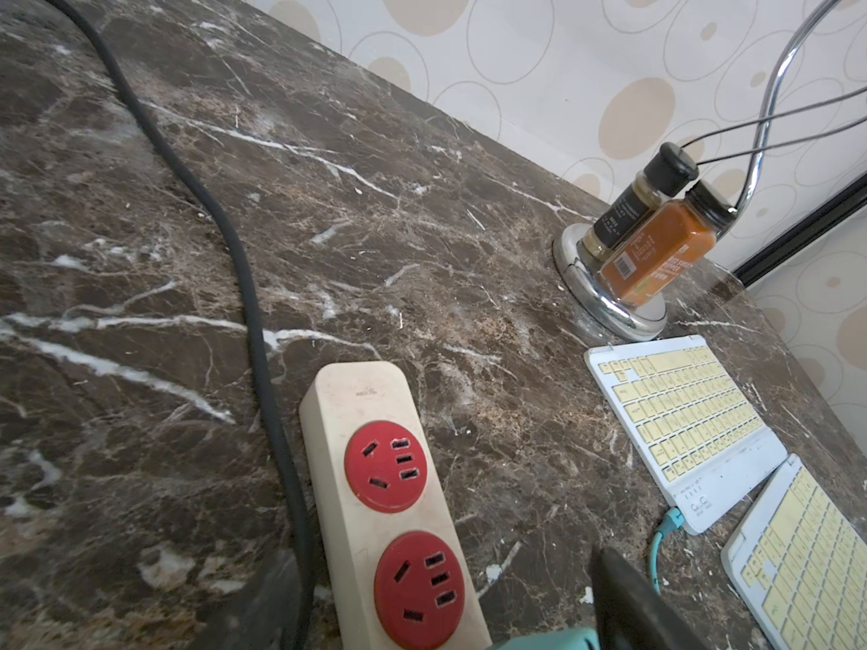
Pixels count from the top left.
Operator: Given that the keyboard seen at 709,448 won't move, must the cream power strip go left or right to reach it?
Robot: Right.
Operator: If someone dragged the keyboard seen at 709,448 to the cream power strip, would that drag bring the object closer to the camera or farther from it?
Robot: Closer.
